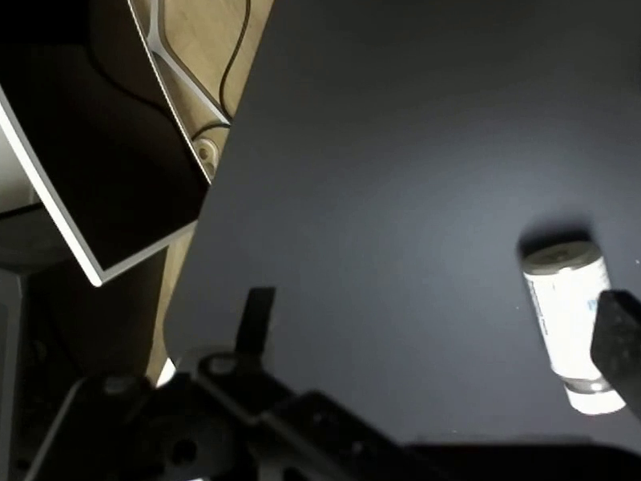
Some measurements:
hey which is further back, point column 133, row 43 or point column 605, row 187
point column 133, row 43

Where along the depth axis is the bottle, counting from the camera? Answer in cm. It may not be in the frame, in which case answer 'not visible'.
approx. 36.2 cm

